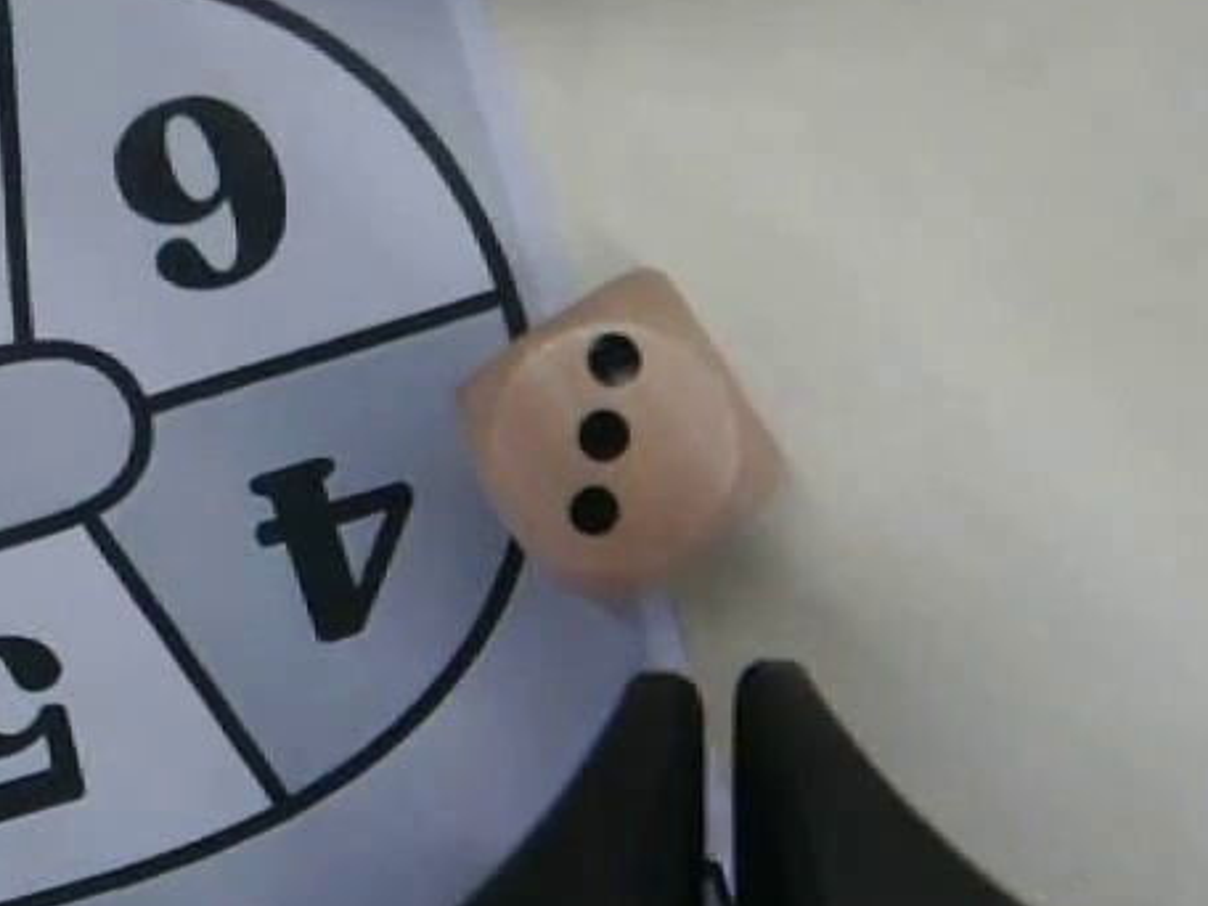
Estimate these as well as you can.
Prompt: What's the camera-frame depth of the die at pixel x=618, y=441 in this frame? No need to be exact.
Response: 14 cm

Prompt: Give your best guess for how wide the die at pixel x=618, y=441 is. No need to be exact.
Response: 3 cm

